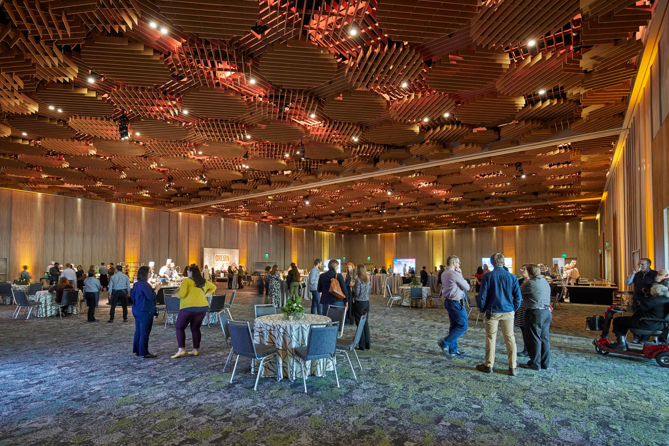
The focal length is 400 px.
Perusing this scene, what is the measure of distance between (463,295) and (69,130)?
8.62m

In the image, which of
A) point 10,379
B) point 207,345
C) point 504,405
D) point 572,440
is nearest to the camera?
point 572,440

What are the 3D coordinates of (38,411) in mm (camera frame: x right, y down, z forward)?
(-2980, 1898, 4008)

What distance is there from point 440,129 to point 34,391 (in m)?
8.25

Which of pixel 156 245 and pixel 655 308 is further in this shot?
pixel 156 245

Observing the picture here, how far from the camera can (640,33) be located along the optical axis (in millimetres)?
5332

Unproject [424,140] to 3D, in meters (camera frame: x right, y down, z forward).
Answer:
(2.20, -2.03, 9.75)

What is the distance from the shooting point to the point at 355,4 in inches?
179

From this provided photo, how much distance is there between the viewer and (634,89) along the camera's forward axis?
21.8ft

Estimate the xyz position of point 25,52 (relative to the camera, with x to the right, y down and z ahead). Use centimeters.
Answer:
(-422, -234, 545)

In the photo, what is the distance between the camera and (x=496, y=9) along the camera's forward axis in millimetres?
4398

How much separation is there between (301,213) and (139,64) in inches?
721

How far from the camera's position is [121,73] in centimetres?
589

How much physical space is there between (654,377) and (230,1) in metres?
6.97

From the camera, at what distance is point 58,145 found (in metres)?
9.59

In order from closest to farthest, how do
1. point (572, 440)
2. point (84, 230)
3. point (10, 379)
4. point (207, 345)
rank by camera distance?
1. point (572, 440)
2. point (10, 379)
3. point (207, 345)
4. point (84, 230)

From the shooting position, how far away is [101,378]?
5102mm

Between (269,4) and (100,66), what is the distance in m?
2.84

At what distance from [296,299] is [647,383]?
4.56 meters

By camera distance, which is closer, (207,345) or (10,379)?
(10,379)

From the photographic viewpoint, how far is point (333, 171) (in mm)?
12609

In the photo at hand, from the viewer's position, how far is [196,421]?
12.3ft

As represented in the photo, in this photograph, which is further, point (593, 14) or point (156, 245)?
point (156, 245)
